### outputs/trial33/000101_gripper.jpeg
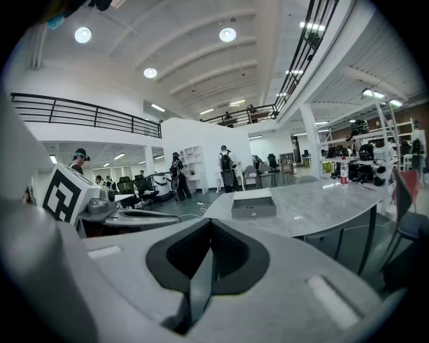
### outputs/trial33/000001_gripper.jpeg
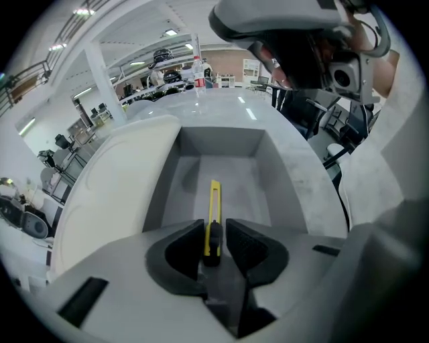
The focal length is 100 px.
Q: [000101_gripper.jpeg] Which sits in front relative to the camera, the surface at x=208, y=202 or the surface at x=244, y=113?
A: the surface at x=208, y=202
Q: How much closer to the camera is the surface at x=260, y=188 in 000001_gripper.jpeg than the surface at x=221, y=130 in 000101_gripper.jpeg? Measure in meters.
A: 3.64m
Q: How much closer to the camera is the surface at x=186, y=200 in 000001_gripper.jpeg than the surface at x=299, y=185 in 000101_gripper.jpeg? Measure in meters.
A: 0.63m
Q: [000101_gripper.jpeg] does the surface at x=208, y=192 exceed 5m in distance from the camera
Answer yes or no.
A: no
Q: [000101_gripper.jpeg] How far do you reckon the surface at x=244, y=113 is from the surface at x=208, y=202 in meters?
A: 4.98m
